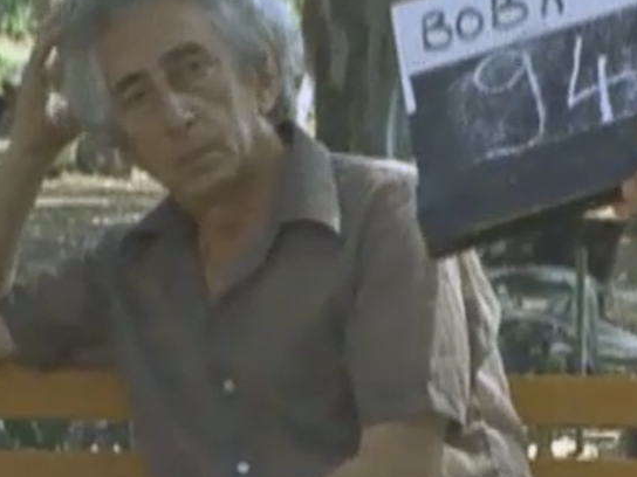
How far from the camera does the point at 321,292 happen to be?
216 centimetres

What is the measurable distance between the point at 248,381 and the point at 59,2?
1.57ft

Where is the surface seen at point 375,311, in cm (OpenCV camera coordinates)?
(5, 7, 211)

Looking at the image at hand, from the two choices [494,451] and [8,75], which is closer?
[494,451]

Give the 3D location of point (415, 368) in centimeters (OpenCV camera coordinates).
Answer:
(9, 12, 208)

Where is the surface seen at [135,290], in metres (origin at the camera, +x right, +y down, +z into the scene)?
(-0.19, 0.05, 2.30)

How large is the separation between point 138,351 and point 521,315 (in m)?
0.78

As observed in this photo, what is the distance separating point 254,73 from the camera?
2.23 metres

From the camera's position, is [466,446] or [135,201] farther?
[135,201]

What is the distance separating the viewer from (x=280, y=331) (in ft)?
7.12

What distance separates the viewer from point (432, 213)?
1.53 meters

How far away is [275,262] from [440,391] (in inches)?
8.5

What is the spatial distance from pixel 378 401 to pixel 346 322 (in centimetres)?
10

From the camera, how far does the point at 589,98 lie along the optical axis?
4.86 feet

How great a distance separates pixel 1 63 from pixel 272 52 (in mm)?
686

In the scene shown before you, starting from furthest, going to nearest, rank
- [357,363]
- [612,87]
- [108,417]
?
[108,417], [357,363], [612,87]

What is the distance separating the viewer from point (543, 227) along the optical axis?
4.77ft

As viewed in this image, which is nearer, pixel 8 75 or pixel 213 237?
pixel 213 237

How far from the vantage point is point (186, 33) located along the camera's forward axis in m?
2.21

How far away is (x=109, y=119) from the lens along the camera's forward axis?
7.38 feet

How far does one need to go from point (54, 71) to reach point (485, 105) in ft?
2.93

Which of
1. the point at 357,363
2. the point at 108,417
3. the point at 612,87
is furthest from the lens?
the point at 108,417

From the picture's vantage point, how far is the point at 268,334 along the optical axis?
218 cm
